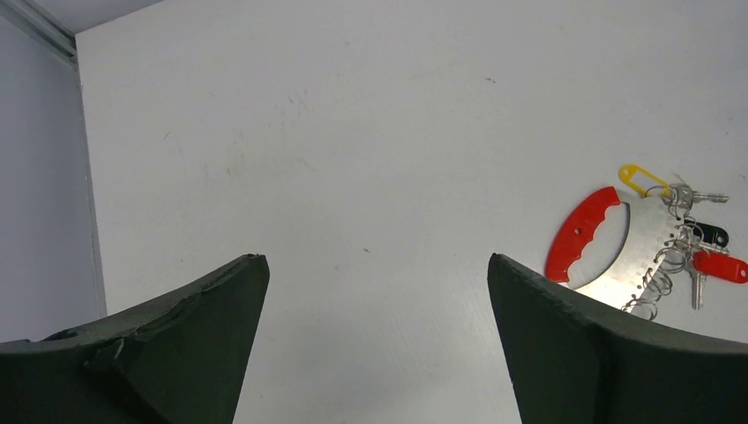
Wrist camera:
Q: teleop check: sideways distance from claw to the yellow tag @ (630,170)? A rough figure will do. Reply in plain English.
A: Compared with the fingertips, the yellow tag @ (630,170) sits off to the side by 10 inches to the right.
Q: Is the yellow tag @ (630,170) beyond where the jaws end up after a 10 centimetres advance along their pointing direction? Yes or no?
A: Yes.
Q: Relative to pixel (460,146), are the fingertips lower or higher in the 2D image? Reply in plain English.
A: In the 2D image, the fingertips appear lower than pixel (460,146).
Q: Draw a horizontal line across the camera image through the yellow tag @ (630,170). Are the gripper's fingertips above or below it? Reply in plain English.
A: The gripper's fingertips appear below the yellow tag @ (630,170) in the camera image.
